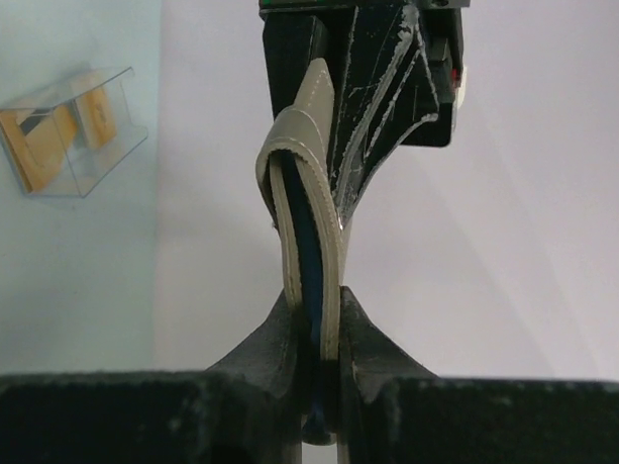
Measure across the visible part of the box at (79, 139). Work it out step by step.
True size ≈ 13.3 cm
Opposite edges: (57, 82), (97, 182)
Apparent size = √((97 - 57)² + (182 - 82)²) = 108 px
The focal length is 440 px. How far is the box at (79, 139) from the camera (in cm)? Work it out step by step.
Depth = focal length · true size / apparent size = 440 · 13.3 / 108 = 54.2 cm
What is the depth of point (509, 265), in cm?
74.8
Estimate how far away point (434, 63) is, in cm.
19.0
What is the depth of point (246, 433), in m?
0.034
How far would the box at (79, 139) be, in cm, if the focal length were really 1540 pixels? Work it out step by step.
Depth = focal length · true size / apparent size = 1540 · 13.3 / 108 = 189.6 cm
